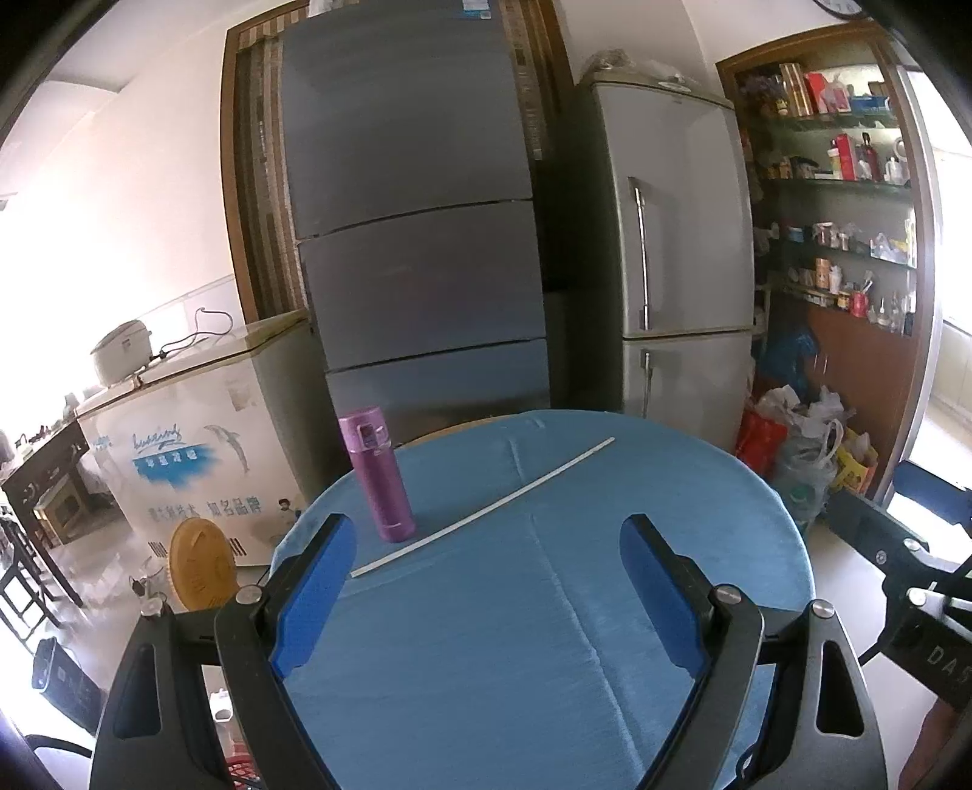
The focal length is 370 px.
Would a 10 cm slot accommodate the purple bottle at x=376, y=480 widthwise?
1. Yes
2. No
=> 1.
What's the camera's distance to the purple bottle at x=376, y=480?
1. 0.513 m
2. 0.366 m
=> 1.
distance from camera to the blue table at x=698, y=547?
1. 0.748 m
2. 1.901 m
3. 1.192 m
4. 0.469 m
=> 4.
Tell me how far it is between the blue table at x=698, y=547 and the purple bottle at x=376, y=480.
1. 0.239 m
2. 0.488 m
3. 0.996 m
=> 2.
